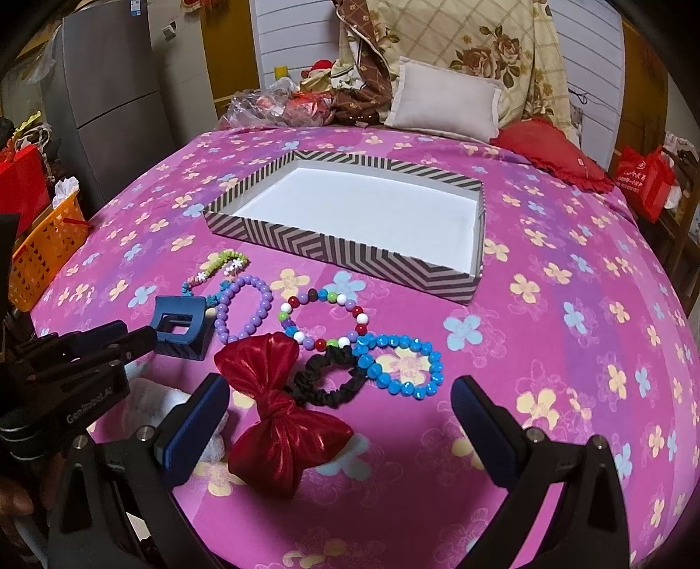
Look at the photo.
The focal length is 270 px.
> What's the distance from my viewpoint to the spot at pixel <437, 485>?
The camera is 13.4 cm from the spot at pixel <437, 485>.
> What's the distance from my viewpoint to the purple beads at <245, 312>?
The camera is 23.9 cm from the purple beads at <245, 312>.
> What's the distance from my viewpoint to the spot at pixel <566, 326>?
The camera is 20.0 cm from the spot at pixel <566, 326>.
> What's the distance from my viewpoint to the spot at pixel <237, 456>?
The camera is 13.3 cm from the spot at pixel <237, 456>.
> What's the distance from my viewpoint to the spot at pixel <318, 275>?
The camera is 26.5 cm from the spot at pixel <318, 275>.
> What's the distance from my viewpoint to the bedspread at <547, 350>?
The camera is 18.7 cm from the bedspread at <547, 350>.
